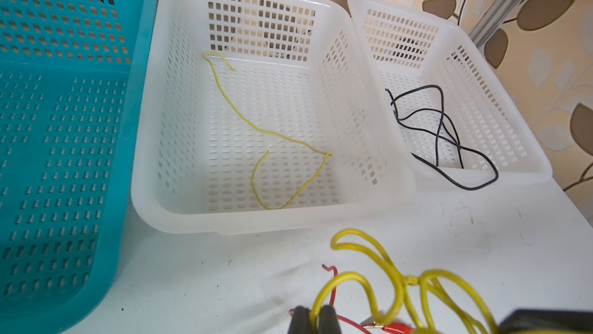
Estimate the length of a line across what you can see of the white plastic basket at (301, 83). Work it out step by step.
Real span ≈ 26.1 cm
Edges: (143, 96), (397, 131)
Apparent span = sqrt((397 - 143)^2 + (131 - 96)^2) = 256 px
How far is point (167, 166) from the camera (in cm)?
23.0
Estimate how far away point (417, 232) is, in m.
0.368
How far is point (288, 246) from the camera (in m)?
0.306
